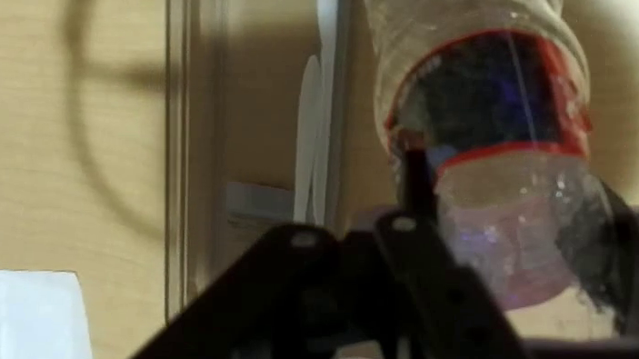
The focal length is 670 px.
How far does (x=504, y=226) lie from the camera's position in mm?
146

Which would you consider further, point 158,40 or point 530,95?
point 158,40

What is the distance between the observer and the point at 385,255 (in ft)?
0.38

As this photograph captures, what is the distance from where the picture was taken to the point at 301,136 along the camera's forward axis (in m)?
0.36

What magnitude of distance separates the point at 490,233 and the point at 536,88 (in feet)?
0.13

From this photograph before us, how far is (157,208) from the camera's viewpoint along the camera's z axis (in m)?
0.40

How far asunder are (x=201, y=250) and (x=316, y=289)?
293mm

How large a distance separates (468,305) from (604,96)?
26.3 cm

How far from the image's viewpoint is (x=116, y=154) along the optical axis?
1.296ft

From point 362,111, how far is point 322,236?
23.4 centimetres

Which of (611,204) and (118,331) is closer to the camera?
(611,204)

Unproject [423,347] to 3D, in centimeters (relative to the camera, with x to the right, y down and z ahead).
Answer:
(1.4, 2.3, 9.1)

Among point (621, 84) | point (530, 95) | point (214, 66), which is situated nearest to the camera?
point (530, 95)

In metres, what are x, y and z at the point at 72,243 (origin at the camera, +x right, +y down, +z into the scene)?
(-0.148, 0.038, 0.420)

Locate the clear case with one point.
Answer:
(179, 77)

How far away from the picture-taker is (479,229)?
147 millimetres

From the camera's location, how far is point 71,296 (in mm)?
431

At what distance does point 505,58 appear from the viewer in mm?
165

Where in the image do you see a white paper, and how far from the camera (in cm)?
[14,358], 45.4 cm
